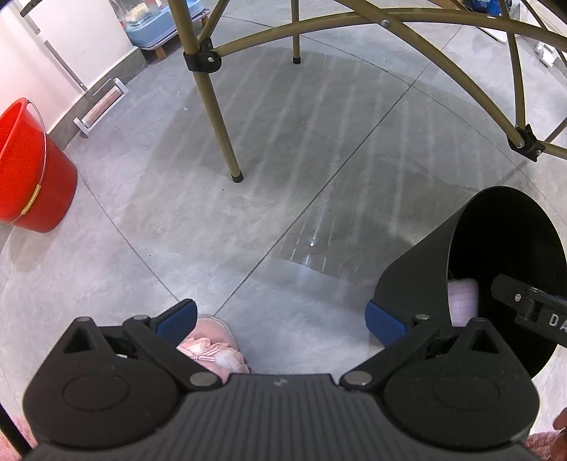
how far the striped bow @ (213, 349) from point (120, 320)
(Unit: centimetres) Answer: I get 26.0 centimetres.
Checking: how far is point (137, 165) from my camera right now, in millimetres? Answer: 586 millimetres.
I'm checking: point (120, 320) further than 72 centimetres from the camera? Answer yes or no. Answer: No.
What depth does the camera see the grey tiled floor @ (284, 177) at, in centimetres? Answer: 54.4 centimetres from the camera.
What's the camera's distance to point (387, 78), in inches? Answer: That's 24.5 inches.
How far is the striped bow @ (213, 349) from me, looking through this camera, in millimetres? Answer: Depth: 384 millimetres.
